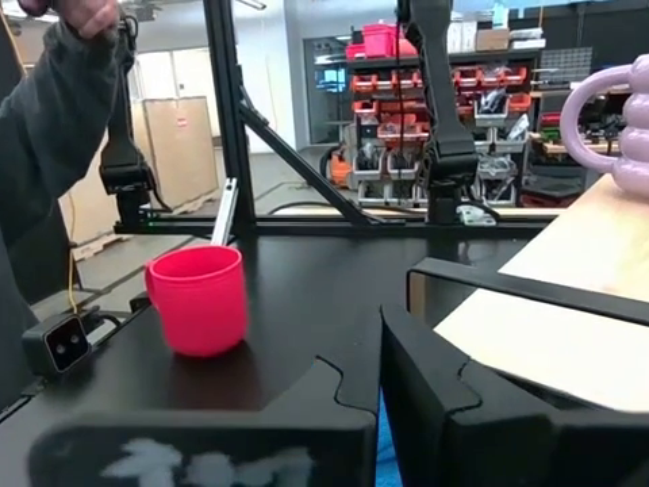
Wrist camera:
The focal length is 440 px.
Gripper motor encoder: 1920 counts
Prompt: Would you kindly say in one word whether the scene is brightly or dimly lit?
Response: Brightly

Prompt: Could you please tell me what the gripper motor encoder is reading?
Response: 1920 counts

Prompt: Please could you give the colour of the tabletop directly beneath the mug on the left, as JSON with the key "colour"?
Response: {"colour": "black"}

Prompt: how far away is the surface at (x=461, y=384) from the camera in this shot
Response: 64 millimetres

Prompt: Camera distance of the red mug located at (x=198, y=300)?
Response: 401 millimetres

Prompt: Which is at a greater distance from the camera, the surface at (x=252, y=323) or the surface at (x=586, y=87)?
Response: the surface at (x=252, y=323)

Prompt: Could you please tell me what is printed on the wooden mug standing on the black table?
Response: The mug on the black table isn't wooden; it looks like a plain, smooth, solid-coloured one.

